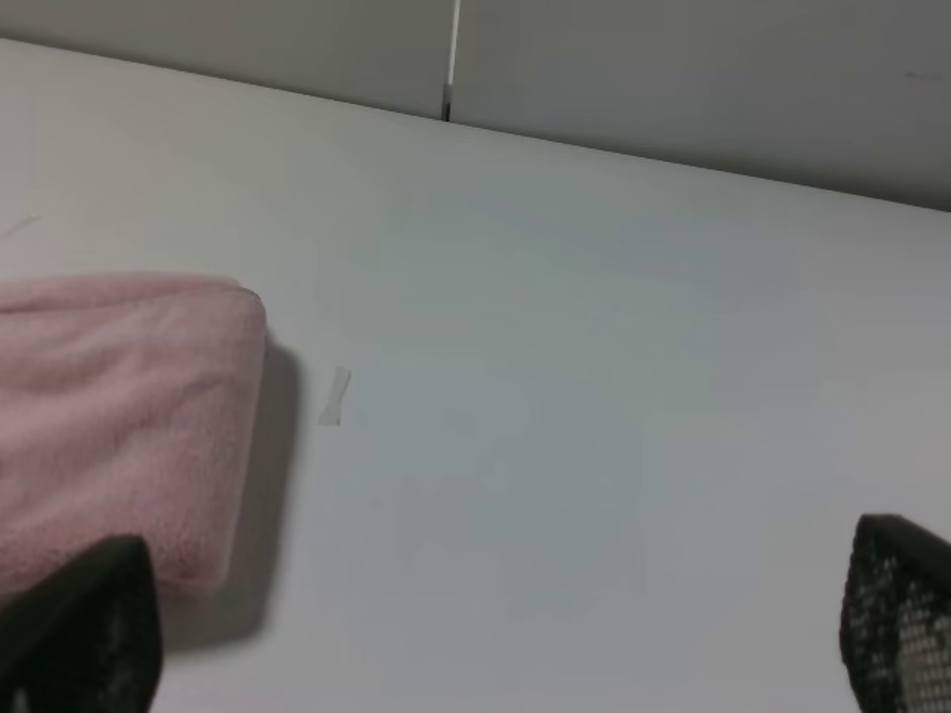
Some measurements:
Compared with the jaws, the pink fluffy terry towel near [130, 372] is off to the left.
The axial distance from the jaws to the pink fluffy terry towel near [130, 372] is 0.25 meters.
